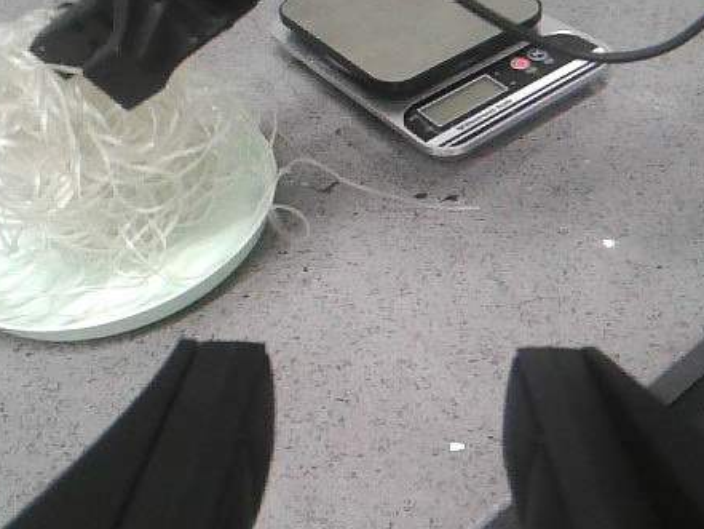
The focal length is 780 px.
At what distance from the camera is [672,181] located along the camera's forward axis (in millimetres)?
416

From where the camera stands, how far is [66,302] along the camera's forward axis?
0.406 m

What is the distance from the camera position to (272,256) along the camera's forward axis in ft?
1.369

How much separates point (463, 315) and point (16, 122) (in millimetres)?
218

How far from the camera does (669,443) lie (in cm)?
8.4

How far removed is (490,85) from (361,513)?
264 mm

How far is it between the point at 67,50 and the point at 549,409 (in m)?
0.276

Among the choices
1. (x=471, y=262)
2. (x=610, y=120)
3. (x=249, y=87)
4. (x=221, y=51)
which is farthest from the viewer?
(x=221, y=51)

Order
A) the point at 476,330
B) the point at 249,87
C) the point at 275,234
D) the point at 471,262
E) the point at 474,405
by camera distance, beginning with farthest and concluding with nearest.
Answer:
the point at 249,87, the point at 275,234, the point at 471,262, the point at 476,330, the point at 474,405

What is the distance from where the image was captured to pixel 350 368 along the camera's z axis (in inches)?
14.22

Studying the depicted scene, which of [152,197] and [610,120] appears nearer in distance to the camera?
[152,197]

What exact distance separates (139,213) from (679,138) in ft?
0.983

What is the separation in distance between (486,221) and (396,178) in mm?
63

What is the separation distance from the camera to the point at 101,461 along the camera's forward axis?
0.086 m

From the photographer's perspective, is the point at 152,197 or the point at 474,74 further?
the point at 474,74

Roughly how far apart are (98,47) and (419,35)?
233mm

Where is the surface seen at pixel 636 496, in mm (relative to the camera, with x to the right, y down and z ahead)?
(30, 25, 85)

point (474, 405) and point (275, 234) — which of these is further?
point (275, 234)

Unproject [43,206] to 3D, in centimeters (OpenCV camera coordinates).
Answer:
(-13.9, -2.6, 36.2)

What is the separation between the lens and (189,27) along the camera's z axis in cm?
29.1

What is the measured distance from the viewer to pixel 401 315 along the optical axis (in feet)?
1.240

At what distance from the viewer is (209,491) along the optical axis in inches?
3.31

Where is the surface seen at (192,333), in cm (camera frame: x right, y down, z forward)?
(-7.7, 3.3, 38.9)
